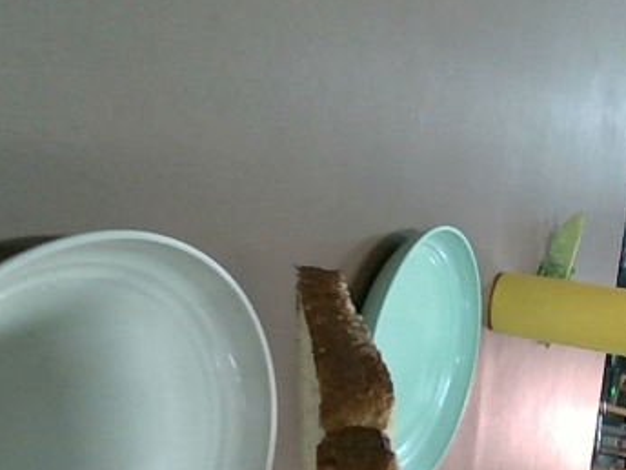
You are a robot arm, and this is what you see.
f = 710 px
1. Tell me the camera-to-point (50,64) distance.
26.9 centimetres.
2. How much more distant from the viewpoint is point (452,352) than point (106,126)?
30.8 centimetres.
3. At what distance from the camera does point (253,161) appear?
36.8 centimetres.
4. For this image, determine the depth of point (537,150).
78.5 centimetres.
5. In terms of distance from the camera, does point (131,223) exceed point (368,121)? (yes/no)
No.
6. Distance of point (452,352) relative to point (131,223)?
36.7 centimetres.
